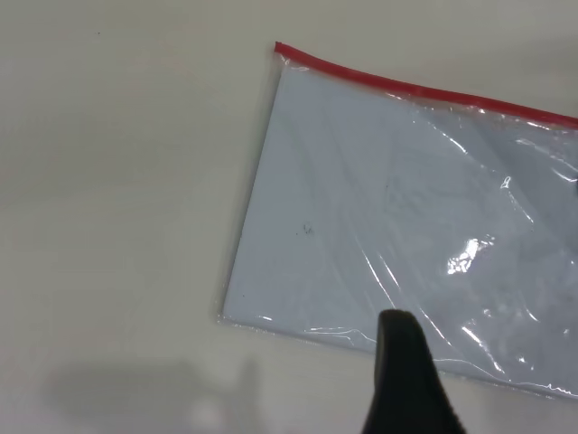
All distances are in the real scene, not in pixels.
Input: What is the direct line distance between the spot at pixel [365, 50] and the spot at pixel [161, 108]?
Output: It comes to 17.9 cm.
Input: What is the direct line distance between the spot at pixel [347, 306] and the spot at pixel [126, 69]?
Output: It comes to 25.0 cm.
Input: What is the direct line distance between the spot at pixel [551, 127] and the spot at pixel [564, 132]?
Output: It comes to 1.3 cm.
